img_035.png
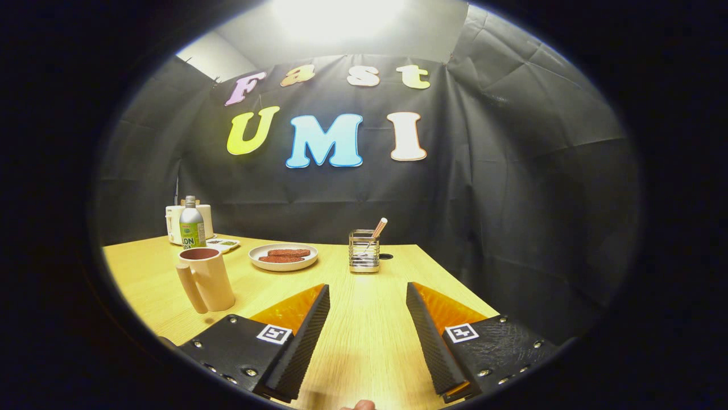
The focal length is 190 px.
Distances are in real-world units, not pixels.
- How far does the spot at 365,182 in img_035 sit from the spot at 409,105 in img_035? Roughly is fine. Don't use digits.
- twenty-one inches
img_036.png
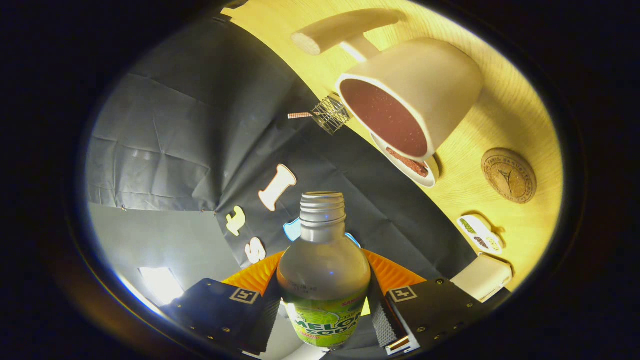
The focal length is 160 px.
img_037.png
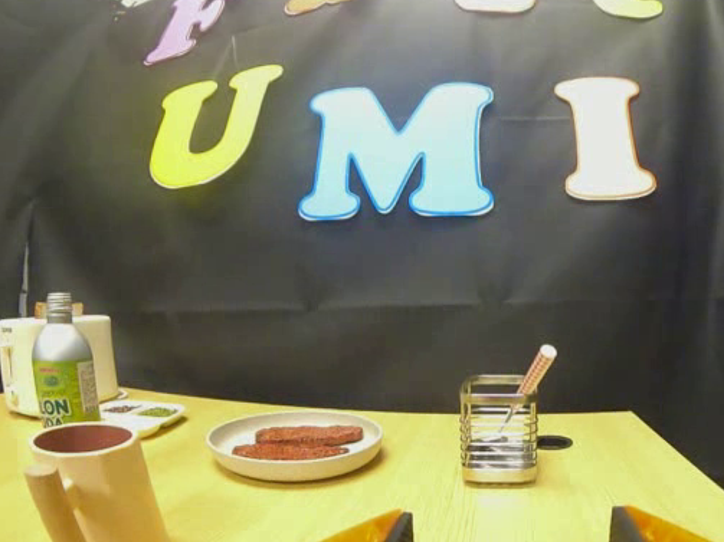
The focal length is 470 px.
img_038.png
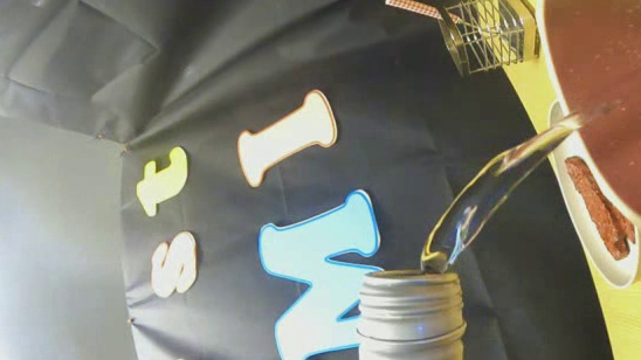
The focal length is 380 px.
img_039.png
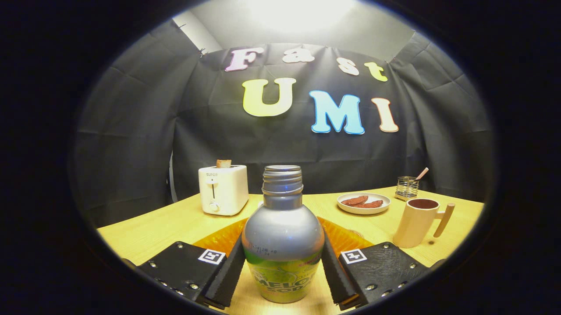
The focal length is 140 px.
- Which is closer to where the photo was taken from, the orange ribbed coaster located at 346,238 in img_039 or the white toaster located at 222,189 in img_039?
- the orange ribbed coaster
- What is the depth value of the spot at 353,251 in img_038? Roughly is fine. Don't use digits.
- twenty-nine inches
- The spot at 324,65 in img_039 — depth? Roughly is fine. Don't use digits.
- thirty inches
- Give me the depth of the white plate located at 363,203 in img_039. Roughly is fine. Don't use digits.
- eighteen inches
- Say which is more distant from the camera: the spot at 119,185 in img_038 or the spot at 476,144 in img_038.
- the spot at 119,185 in img_038
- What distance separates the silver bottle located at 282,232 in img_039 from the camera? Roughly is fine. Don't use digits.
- three inches
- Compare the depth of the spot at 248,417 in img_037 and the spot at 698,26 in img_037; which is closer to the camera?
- the spot at 248,417 in img_037
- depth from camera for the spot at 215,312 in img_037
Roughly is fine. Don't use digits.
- thirty-four inches
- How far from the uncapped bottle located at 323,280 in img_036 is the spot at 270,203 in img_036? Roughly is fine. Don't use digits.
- thirty-five inches
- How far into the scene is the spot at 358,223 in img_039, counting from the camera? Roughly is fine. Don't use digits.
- thirteen inches
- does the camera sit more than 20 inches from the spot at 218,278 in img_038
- yes
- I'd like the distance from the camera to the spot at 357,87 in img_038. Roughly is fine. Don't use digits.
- thirty-five inches
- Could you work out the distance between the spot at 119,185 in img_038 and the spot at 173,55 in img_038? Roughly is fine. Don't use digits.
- twenty-eight inches
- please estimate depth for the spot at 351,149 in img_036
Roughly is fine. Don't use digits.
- twenty-nine inches
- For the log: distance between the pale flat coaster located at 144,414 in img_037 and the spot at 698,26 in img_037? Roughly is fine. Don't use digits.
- fifty-two inches
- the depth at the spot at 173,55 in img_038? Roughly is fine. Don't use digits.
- thirty-six inches
